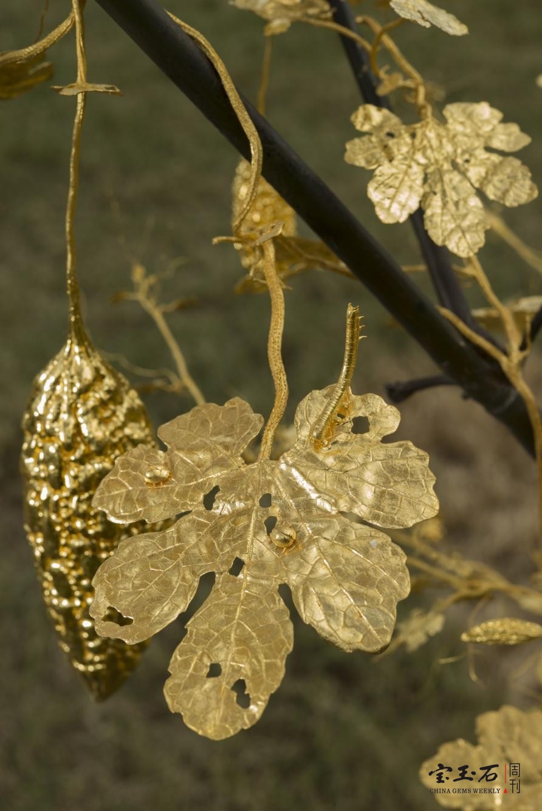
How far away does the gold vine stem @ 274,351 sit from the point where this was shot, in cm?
40.8 centimetres
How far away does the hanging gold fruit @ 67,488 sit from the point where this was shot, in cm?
49.3 centimetres
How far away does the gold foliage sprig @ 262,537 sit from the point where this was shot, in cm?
40.1 centimetres
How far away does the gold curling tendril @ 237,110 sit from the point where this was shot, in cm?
42.1 centimetres
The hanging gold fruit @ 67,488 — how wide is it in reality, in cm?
4.3 centimetres
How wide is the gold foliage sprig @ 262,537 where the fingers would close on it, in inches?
3.6 inches
